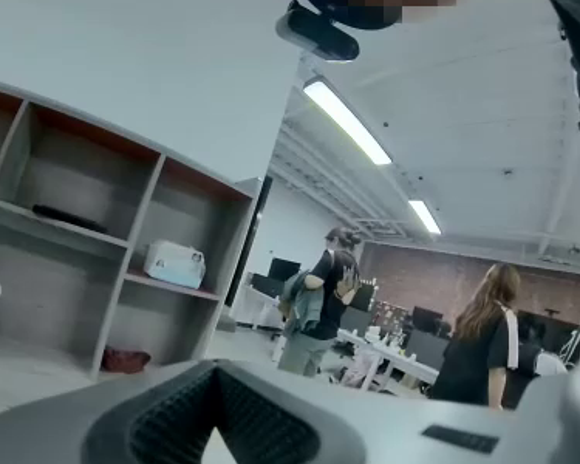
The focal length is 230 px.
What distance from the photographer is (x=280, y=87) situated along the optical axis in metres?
0.79

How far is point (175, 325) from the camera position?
553mm

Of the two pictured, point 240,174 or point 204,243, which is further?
point 240,174

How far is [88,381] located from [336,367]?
11.122ft

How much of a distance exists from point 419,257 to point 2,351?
5.87 m

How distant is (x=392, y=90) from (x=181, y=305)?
236.7 cm

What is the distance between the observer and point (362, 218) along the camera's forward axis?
16.345 ft

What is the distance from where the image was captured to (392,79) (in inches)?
73.48

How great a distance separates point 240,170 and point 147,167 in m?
0.28

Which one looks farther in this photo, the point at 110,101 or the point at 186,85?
the point at 186,85

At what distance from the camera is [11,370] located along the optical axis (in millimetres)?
186

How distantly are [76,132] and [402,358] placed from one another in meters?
2.40

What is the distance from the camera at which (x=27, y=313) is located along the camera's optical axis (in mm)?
287

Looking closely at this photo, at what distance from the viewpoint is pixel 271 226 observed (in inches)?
158.84

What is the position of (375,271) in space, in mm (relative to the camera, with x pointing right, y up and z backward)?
(1956, -865, -5458)

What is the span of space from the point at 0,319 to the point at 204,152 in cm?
68.3

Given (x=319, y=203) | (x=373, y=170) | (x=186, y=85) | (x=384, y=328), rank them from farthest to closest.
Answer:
(x=319, y=203) > (x=373, y=170) > (x=384, y=328) > (x=186, y=85)

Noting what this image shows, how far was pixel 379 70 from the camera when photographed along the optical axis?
1.80 m

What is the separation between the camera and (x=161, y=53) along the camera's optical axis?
1.576ft

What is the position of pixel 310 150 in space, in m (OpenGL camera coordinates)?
(0.291, 1.063, -3.121)

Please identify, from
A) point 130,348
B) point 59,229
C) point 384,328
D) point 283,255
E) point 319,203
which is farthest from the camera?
point 319,203

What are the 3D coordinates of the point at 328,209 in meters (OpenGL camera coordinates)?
(0.796, 0.458, -4.979)

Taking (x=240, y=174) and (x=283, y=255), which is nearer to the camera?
(x=240, y=174)
